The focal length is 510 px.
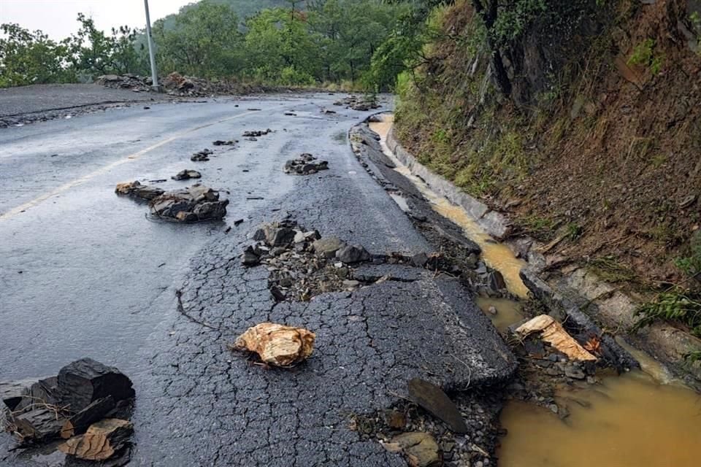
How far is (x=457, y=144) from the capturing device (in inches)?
361

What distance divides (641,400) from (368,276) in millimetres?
2072

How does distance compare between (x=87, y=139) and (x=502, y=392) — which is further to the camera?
(x=87, y=139)

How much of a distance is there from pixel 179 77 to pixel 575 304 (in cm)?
2396

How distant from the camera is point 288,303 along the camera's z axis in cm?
369

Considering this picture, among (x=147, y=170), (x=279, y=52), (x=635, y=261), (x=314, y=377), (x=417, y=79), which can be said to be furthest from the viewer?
(x=279, y=52)

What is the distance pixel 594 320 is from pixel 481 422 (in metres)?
1.87

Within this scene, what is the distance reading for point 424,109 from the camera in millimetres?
12102

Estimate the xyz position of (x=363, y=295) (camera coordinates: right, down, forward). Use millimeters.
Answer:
(96, 468, 3791)

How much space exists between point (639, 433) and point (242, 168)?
21.8 feet

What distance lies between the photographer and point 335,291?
3887 mm

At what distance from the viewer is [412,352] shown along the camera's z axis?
123 inches

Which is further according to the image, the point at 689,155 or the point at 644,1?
the point at 644,1

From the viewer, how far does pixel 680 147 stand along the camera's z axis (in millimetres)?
4895

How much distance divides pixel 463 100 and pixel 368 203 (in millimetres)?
4599

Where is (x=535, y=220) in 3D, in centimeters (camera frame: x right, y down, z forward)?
(214, -15, 584)

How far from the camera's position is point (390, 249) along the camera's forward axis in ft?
15.5

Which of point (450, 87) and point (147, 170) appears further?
point (450, 87)

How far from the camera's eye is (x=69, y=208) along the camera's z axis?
5.81m

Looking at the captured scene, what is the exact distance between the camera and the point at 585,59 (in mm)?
6590

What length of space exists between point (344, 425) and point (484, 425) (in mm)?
782

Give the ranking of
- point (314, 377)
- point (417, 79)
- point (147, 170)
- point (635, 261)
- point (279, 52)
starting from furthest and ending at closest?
1. point (279, 52)
2. point (417, 79)
3. point (147, 170)
4. point (635, 261)
5. point (314, 377)

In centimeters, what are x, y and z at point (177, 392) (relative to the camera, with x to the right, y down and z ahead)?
(-92, 85, 270)
